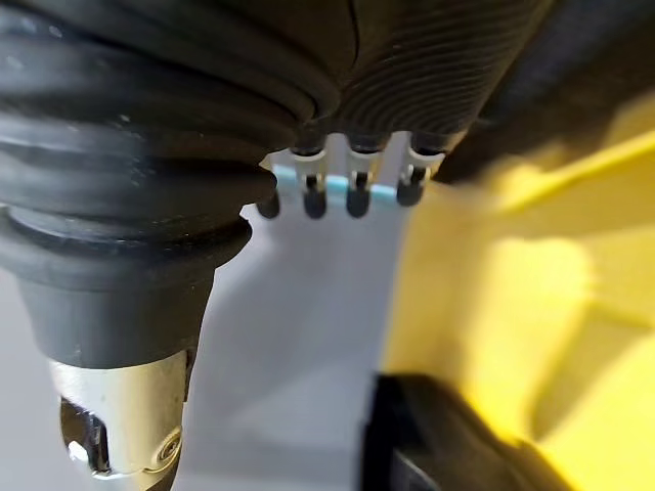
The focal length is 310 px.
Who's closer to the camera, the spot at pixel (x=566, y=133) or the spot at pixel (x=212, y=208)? The spot at pixel (x=212, y=208)
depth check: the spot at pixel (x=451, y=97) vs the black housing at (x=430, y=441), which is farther The black housing at (x=430, y=441)
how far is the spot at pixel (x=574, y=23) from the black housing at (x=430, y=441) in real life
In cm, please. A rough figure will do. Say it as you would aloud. Sixteen centimetres
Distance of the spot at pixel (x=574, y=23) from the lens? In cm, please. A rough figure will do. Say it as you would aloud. Nine centimetres
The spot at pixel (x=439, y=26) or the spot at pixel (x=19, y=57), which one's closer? The spot at pixel (x=19, y=57)
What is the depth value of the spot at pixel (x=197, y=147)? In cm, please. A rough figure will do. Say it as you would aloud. Five centimetres
